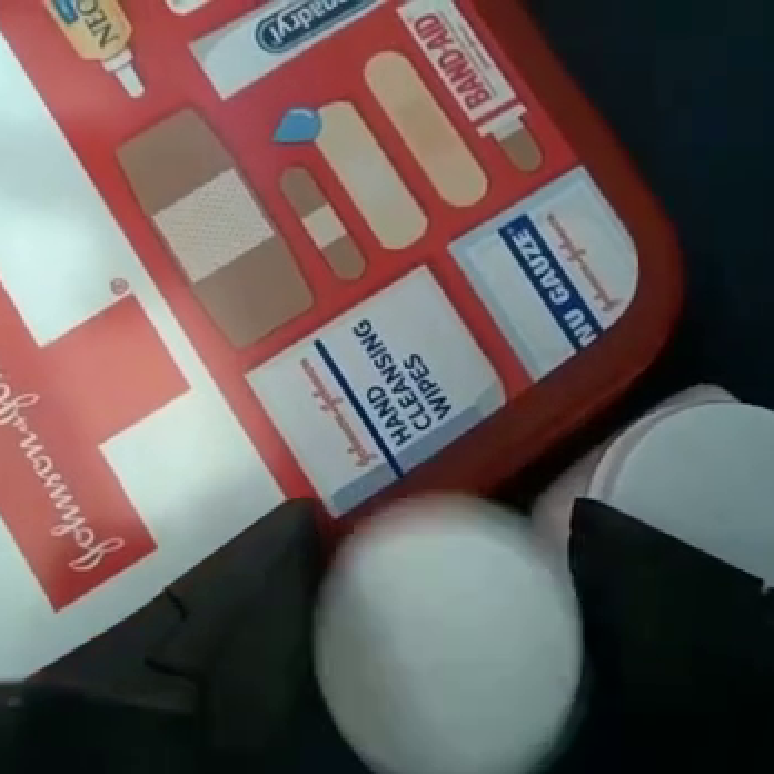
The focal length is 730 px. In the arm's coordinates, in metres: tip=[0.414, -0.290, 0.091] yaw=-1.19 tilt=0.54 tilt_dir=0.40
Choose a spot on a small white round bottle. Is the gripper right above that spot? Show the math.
Small white round bottle: at (452, 641)
Going straight down, the gripper lands at: (457, 528)
Gap right in the picture ≈ -0.001 m
Gap up in the picture ≈ -0.014 m
Picture right, in the arm's axes = (cos(yaw), sin(yaw)) = (cos(-1.19), sin(-1.19)) = (0.372, -0.928)
Picture up, in the arm's axes = (-sin(yaw), cos(yaw)) = (0.928, 0.372)
Move = gap right × picture right + gap up × picture up = -0.001 × (0.372, -0.928) + (-0.014) × (0.928, 0.372) = (-0.013, -0.004) m
Target = tip + move = (0.414, -0.290) + (-0.013, -0.004) = (0.401, -0.294) m
Length of the move = √((-0.013)² + (-0.004)²) = 0.014 m
Lined up (within 0.02 m)? 0.014 < 0.02, so yes
